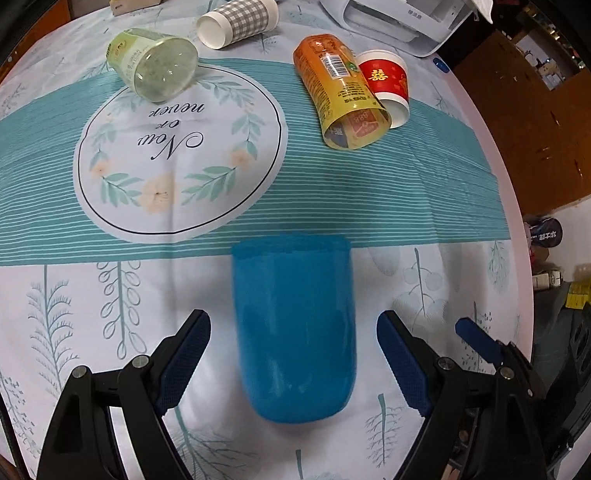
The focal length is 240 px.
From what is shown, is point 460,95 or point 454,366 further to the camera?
point 460,95

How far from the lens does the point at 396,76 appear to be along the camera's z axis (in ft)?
0.63

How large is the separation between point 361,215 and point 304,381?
0.14m

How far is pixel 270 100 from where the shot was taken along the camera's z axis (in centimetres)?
20.8

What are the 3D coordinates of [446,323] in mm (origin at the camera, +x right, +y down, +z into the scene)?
(162, 86, 206)

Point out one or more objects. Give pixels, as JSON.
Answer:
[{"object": "white appliance", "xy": [401, 13]}, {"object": "blue plastic cup", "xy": [294, 328]}]

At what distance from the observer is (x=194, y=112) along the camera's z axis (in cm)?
18.2

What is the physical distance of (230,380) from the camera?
0.14 meters

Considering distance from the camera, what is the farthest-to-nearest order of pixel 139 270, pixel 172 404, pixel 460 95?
pixel 460 95
pixel 139 270
pixel 172 404

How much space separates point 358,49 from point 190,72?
0.28m

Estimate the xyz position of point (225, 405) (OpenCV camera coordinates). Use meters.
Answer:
(-0.049, 0.116, 0.134)

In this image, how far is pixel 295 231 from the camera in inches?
7.11

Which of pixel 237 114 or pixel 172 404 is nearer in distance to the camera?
pixel 172 404

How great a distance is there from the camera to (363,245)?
0.644 feet

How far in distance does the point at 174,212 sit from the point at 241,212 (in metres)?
0.05

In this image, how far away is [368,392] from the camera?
166 millimetres

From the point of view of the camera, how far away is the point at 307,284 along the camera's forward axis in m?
0.11

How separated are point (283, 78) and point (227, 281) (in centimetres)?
22.0
